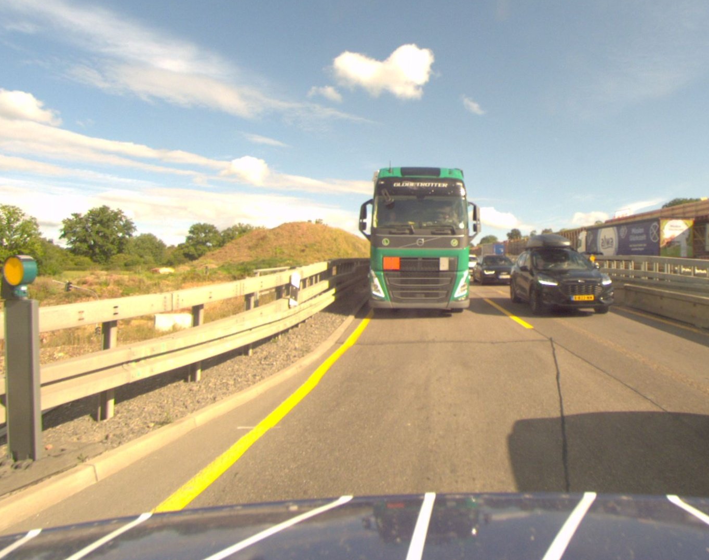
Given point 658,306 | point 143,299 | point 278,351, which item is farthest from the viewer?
point 143,299

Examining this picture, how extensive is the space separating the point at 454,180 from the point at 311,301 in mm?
5043

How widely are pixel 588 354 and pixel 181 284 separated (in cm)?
7427

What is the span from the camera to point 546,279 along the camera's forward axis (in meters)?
11.1

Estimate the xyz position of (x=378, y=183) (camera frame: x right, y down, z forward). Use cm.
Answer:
(70, -234, 1138)

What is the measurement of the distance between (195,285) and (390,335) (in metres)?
70.6

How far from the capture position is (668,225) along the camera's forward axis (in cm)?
2861

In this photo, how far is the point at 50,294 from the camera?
72.0m

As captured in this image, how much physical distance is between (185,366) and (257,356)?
2.52 metres

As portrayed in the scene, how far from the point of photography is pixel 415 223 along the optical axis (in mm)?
12841

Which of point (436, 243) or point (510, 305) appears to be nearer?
point (436, 243)

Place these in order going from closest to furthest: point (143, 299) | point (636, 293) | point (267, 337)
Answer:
point (267, 337), point (636, 293), point (143, 299)

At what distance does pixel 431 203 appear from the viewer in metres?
11.2

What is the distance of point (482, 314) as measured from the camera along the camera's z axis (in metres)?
12.4

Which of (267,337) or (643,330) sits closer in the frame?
(267,337)

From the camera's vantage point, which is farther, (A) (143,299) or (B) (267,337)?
(A) (143,299)

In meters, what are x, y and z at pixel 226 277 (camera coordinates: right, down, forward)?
(-19.37, -0.55, 79.81)

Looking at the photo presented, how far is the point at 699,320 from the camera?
8.45 m

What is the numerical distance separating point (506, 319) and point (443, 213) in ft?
10.8

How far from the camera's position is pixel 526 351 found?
7.76 metres

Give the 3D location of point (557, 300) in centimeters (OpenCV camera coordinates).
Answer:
(486, 50, 1056)

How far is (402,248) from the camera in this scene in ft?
35.8

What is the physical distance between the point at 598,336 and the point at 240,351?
265 inches
